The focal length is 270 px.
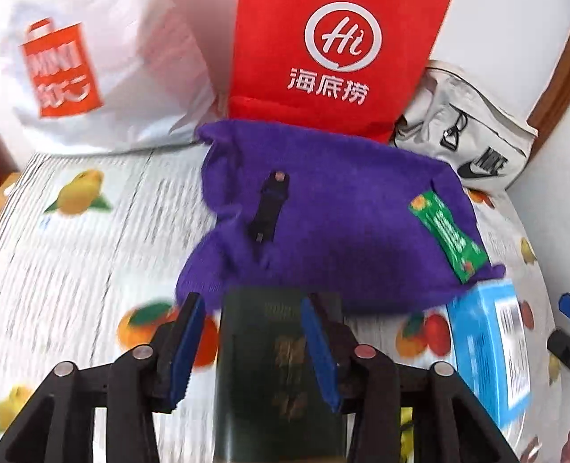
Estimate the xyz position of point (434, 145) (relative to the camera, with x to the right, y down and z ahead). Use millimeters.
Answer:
(230, -127, 354)

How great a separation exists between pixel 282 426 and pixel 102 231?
22.4cm

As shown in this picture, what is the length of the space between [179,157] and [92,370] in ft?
0.88

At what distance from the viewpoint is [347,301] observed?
0.21 meters

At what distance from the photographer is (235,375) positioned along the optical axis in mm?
133

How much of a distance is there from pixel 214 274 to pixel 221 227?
0.04 m

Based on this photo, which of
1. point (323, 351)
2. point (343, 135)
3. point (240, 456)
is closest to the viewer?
point (323, 351)

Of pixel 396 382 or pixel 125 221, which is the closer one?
pixel 396 382

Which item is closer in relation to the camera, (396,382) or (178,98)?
(396,382)

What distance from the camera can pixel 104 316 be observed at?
0.584ft

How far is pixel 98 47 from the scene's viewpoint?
0.454ft

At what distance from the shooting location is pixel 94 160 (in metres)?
0.26

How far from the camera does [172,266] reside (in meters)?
0.22

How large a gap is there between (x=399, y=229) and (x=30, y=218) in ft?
1.38

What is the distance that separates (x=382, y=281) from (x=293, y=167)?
0.16 m

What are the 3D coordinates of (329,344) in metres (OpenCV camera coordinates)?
(0.016, 0.037, 0.085)

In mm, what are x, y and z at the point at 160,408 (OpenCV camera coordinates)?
(-34, 51, 60)

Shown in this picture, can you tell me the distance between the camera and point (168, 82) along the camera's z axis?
212 millimetres

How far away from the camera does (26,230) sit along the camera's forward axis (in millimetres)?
188

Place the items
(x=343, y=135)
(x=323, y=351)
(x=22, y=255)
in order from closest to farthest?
(x=323, y=351) → (x=22, y=255) → (x=343, y=135)

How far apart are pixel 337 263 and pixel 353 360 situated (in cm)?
18.3

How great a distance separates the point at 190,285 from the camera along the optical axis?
0.594 ft

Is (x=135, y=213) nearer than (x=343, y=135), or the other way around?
(x=135, y=213)
